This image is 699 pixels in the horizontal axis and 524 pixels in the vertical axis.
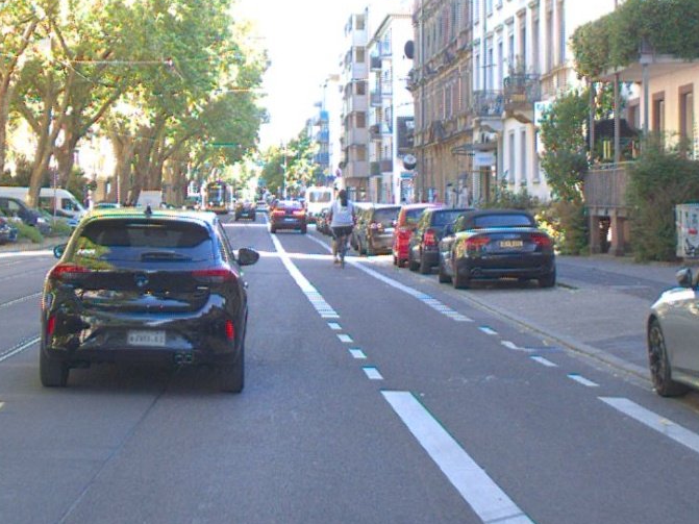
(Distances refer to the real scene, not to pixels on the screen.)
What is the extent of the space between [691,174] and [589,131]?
8.27m

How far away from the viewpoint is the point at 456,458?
1035cm

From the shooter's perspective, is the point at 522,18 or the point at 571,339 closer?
the point at 571,339

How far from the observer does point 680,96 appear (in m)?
40.2

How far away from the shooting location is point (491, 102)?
68309 mm

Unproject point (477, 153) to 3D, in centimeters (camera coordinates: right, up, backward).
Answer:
(579, 471, -7659)

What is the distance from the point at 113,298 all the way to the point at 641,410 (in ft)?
13.8

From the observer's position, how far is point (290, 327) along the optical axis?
69.4 ft

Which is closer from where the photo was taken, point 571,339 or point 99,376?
point 99,376

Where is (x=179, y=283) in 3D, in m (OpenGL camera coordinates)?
(-1.33, -0.17, -13.09)

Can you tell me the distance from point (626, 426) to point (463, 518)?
13.9ft

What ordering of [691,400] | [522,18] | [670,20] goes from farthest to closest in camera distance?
[522,18], [670,20], [691,400]

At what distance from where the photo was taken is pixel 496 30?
69546 millimetres

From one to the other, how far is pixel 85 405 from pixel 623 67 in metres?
27.3

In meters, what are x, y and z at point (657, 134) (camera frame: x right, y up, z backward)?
(6.65, 2.63, -36.80)

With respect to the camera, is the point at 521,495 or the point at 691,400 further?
the point at 691,400

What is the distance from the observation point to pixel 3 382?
13267 mm

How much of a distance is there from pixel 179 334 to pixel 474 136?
211 feet

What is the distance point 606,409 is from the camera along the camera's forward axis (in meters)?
13.3

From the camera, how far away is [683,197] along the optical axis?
3525 centimetres

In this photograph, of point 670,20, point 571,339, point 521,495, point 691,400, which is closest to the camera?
point 521,495

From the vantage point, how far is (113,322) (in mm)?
13036

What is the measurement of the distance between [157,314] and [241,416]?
1.18 metres
